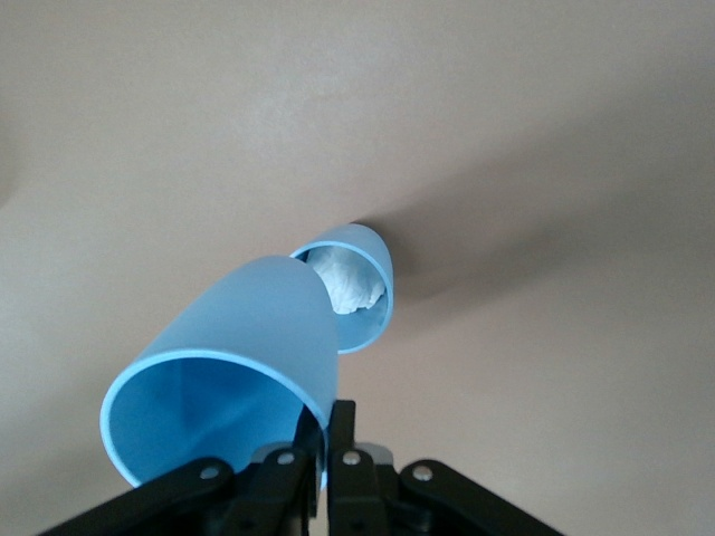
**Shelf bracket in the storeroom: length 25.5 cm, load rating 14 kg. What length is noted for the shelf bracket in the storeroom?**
25.5 cm

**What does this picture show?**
A black gripper is at the rim of one blue cup, with a second blue cup holding something white just beyond it, on a plain pale surface.

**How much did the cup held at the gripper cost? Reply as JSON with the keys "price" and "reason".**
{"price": null, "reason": "The photo doesn't show what the cup cost, so I can't tell."}

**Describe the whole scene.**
Two blue cups are seen against a plain, pale surface, with the nearer one at the black fingers of a gripper. The other cup is just beyond it and has something white and crumpled inside. A soft shadow stretches across the surface towards the right.

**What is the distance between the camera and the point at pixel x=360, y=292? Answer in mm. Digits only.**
337

